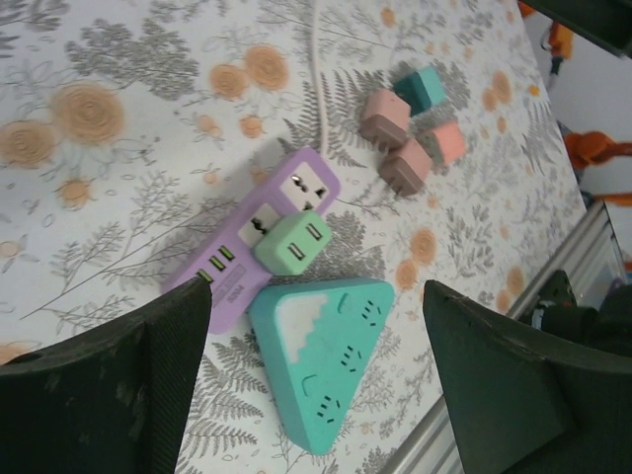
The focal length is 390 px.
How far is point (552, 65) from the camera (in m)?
0.64
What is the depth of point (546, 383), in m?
0.07
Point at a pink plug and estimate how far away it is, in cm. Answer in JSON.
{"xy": [385, 122], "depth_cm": 36.6}
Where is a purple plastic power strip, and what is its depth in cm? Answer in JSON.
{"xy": [301, 185], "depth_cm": 30.4}
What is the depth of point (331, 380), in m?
0.30
